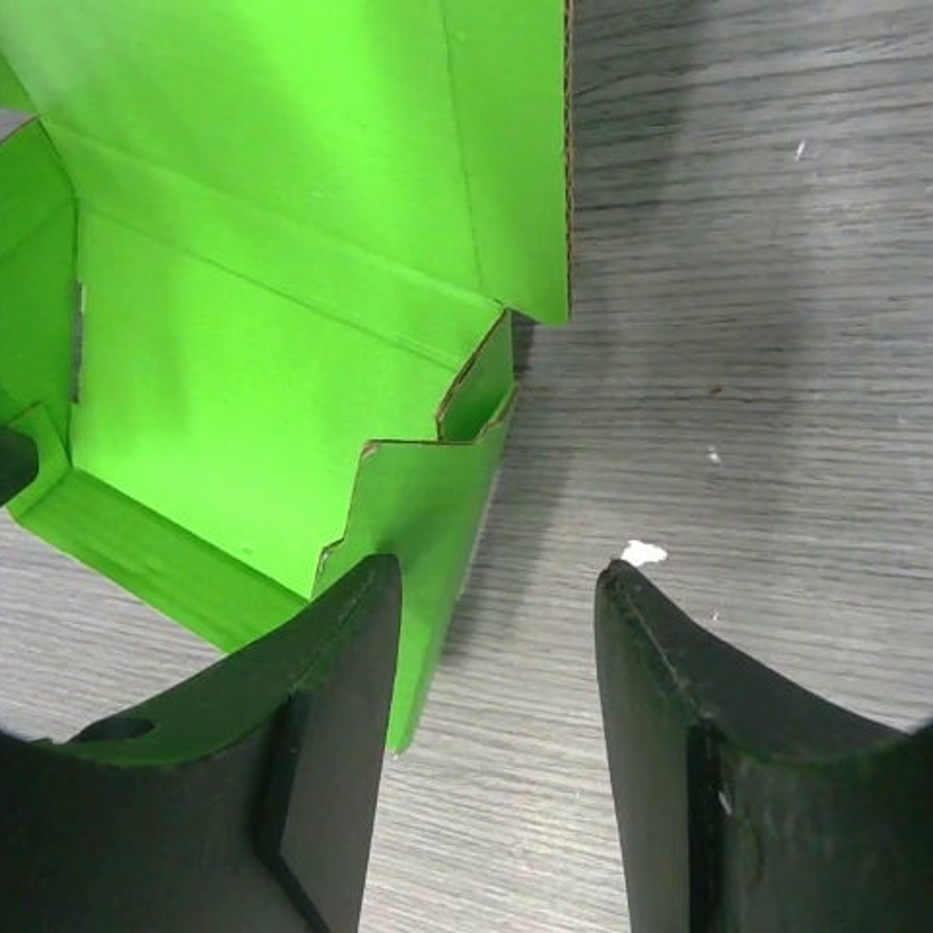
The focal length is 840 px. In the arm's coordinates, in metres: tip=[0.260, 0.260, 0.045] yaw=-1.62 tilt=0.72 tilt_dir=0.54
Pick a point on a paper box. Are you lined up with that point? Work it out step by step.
Paper box: pixel (212, 286)
Spot straight below the gripper: (564, 519)
Error right in the image ≈ -0.085 m
Error up in the image ≈ 0.047 m
Image right, in the arm's axes = (cos(yaw), sin(yaw)) = (cos(-1.62), sin(-1.62)) = (-0.049, -0.999)
Image up, in the arm's axes = (-sin(yaw), cos(yaw)) = (0.999, -0.049)
Move = error right × image right + error up × image up = -0.085 × (-0.049, -0.999) + 0.047 × (0.999, -0.049) = (0.051, 0.083) m
Target = tip + move = (0.260, 0.260) + (0.051, 0.083) = (0.311, 0.343) m
Length of the move = √(0.051² + 0.083²) = 0.097 m
Lined up (within 0.02 m)? 0.097 ≥ 0.02, so no
